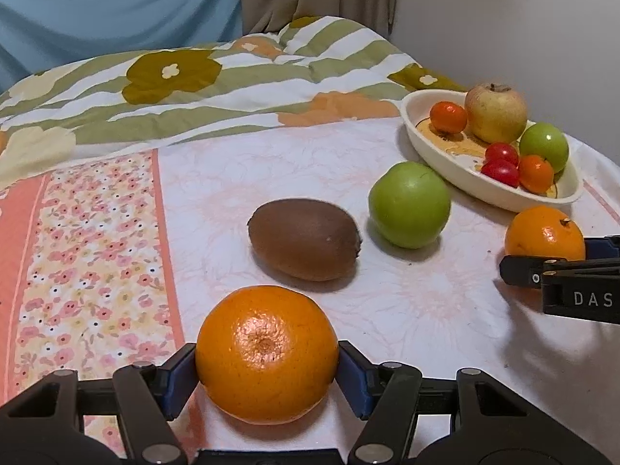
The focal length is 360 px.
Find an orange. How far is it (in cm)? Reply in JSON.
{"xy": [267, 354], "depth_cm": 12.6}
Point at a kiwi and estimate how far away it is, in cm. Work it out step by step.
Position in the image: (305, 240)
Opposite edges: (250, 240), (362, 241)
Span in the image = √((362 − 250)² + (241 − 240)²) = 112 px
True span ≈ 6.3 cm
Depth = focal length × true span ÷ span in the image = 360 × 6.3 ÷ 112 = 20.2 cm
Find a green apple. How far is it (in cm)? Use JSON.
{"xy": [410, 204], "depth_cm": 19.7}
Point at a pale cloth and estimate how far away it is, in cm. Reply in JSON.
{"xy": [444, 320], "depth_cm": 19.1}
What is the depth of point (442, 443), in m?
0.061
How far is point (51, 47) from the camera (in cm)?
100.3
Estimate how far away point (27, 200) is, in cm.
26.1
